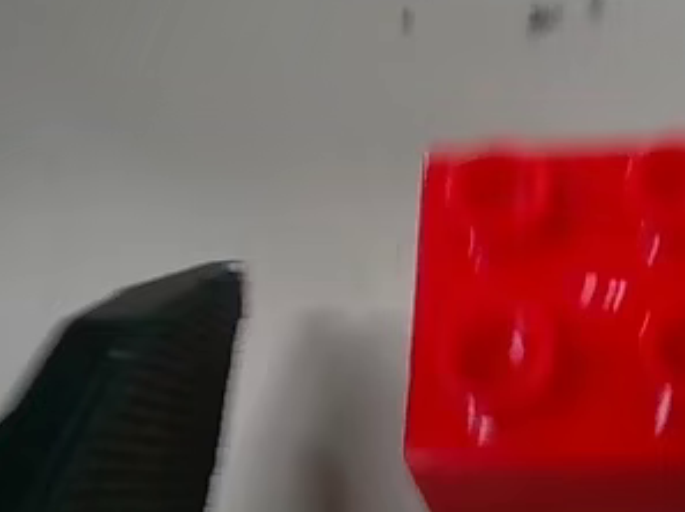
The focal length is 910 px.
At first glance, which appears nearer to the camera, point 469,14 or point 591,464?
point 591,464

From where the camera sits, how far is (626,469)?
72 millimetres

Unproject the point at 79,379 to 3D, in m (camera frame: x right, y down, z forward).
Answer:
(-0.019, 0.009, 0.073)

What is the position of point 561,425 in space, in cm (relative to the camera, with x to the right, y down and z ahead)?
(1.8, 1.4, 7.4)

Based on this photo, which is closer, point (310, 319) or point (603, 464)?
point (603, 464)

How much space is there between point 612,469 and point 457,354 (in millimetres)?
16

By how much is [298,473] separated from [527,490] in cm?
3.4

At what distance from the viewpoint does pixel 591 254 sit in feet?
0.265

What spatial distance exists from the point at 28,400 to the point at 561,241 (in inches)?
1.79

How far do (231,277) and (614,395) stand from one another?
0.042 metres

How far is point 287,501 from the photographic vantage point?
104 mm

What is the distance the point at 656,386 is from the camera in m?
0.073

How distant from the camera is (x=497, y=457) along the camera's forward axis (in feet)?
0.243

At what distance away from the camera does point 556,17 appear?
0.443 ft

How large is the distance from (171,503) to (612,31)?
9.1cm

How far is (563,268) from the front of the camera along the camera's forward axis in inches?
3.17

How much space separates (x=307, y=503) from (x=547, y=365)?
39mm

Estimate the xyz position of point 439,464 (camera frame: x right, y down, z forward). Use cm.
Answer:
(0.8, 1.7, 7.6)

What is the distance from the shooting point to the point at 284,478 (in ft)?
0.345

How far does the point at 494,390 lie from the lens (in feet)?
0.248
